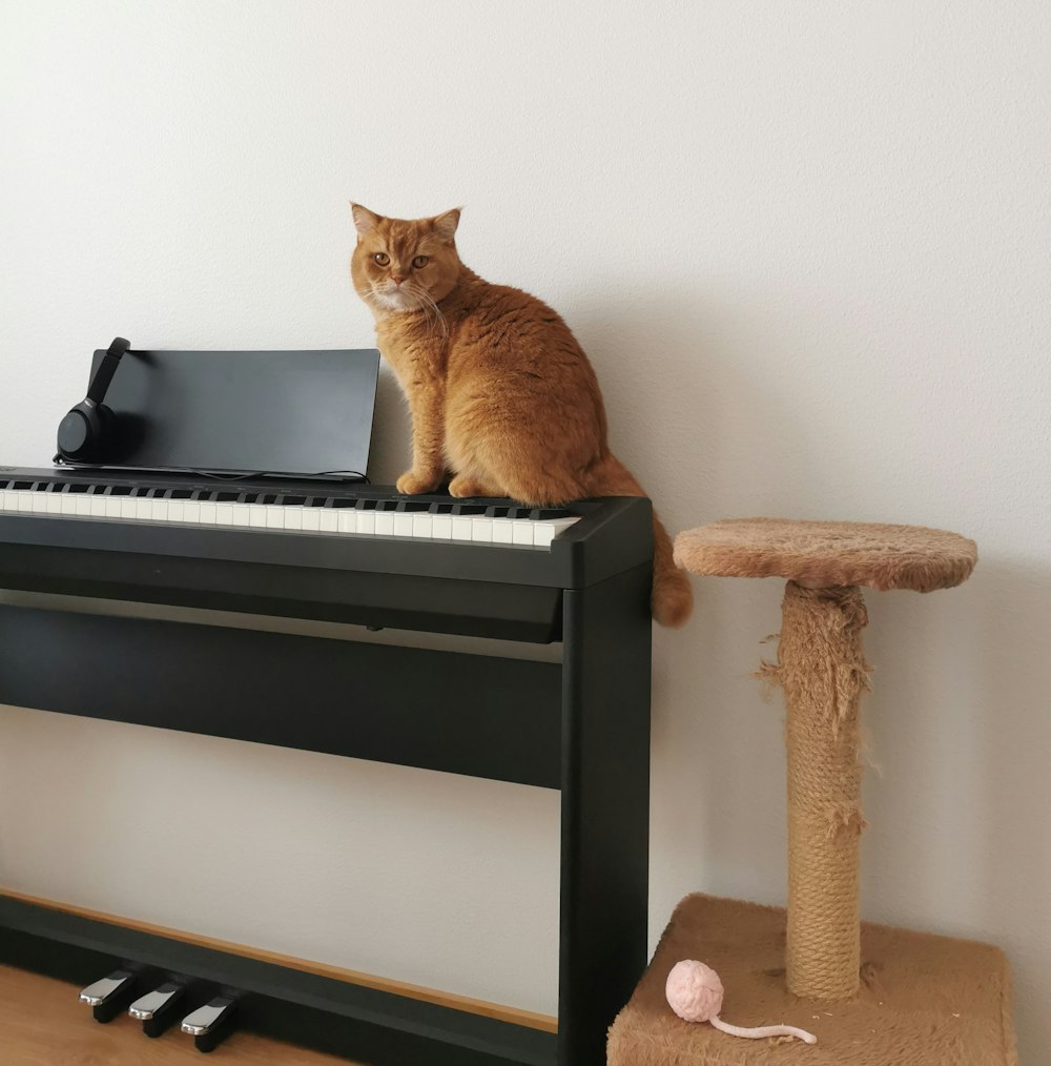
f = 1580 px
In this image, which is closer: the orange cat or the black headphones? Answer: the orange cat
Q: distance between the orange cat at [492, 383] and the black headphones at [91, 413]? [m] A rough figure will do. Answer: 0.6 metres
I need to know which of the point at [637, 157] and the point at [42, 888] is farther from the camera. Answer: the point at [42, 888]
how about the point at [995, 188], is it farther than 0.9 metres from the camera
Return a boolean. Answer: true
